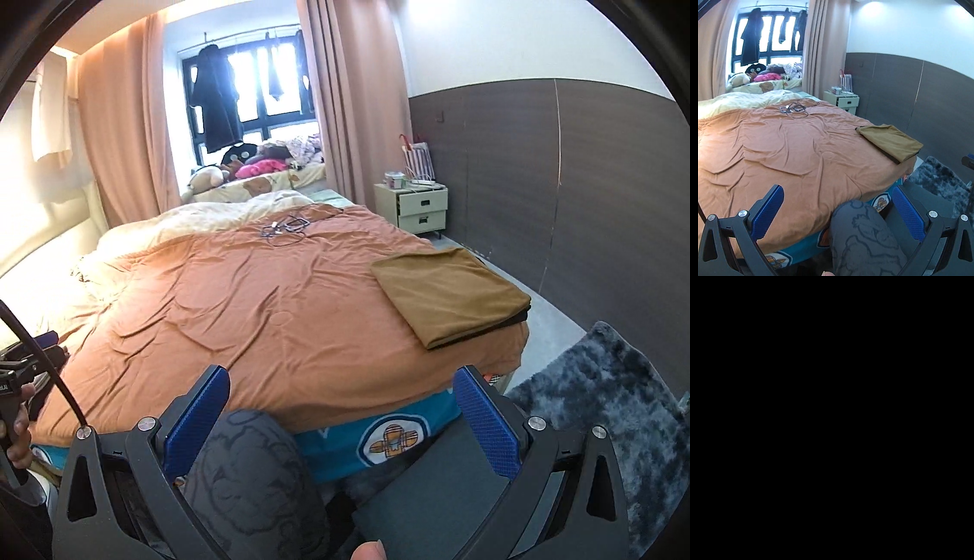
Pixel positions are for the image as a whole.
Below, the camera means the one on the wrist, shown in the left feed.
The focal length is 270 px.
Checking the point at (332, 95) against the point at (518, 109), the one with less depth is the point at (518, 109).
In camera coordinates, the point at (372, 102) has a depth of 1.95 meters.
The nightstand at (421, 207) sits 2.04 meters from the camera.
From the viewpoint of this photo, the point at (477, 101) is 1.30 meters away.
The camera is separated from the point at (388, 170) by 2.25 meters.
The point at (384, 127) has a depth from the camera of 2.08 meters.
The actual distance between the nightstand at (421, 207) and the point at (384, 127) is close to 0.81 meters.
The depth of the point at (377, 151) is 2.16 meters.
